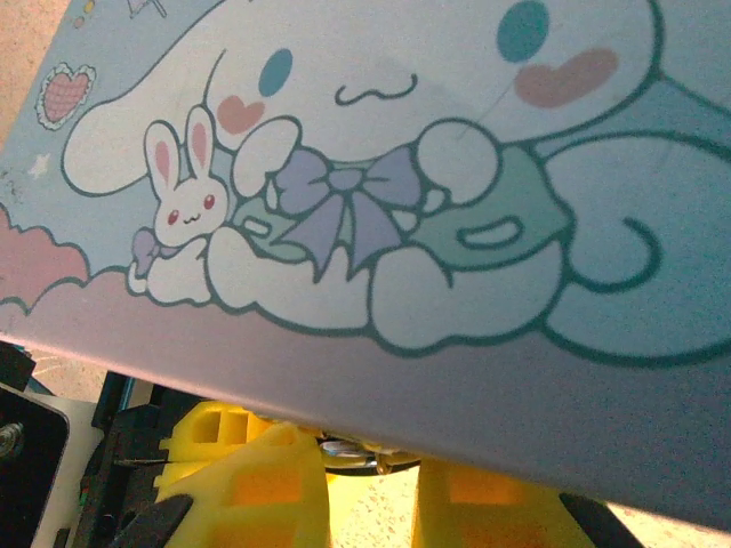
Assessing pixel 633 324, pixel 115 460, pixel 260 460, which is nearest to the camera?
pixel 633 324

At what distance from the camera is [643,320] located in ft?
0.156

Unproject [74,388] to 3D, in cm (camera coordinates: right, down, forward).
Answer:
(-30.9, 11.7, 46.8)

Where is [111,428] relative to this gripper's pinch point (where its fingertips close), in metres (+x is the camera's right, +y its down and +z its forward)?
(-0.096, 0.021, 0.070)

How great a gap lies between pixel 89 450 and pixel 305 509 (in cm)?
13.9

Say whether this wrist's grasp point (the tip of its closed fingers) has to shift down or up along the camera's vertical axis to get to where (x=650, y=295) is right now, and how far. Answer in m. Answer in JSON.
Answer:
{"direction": "up", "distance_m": 0.033}

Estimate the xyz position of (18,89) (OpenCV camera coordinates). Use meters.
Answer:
(-0.312, -0.170, 0.397)

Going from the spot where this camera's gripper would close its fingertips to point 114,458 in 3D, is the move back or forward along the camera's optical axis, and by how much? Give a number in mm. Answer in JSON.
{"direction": "forward", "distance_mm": 60}

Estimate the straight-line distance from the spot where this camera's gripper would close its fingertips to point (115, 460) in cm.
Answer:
10.9

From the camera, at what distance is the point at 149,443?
0.495 feet

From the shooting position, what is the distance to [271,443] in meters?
0.078

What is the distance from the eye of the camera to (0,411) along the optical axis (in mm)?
113

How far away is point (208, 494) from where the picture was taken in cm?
6.3

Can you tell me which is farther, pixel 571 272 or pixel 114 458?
pixel 114 458

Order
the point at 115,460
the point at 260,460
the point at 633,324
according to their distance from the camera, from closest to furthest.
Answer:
1. the point at 633,324
2. the point at 260,460
3. the point at 115,460

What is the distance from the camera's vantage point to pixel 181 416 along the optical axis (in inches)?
6.10

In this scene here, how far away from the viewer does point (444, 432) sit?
5.3cm

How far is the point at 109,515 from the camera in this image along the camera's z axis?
5.72 inches

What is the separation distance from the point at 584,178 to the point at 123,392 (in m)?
0.181

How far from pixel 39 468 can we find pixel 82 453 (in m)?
0.036

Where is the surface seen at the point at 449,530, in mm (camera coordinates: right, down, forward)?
(11, 33, 59)

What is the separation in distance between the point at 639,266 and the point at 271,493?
0.060 meters

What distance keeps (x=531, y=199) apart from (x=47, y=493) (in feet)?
0.485

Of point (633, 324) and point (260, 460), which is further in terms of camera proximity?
point (260, 460)

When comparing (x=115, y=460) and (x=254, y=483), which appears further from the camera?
(x=115, y=460)

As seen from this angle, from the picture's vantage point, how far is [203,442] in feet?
0.487

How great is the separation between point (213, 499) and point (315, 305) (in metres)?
0.031
